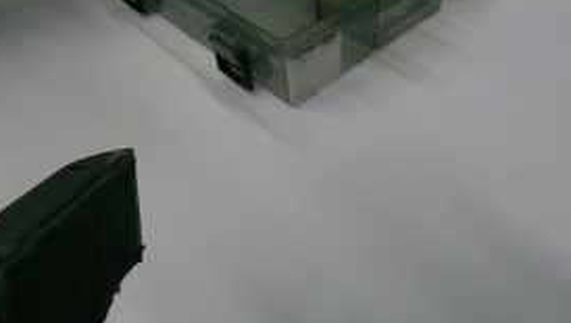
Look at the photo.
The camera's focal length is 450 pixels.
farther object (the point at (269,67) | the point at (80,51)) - The point at (80,51).
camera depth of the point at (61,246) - 6.8 cm.
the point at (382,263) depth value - 17.2 cm.
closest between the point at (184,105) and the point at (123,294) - The point at (123,294).
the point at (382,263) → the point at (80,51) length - 23.3 cm.
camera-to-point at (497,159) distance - 19.6 cm.
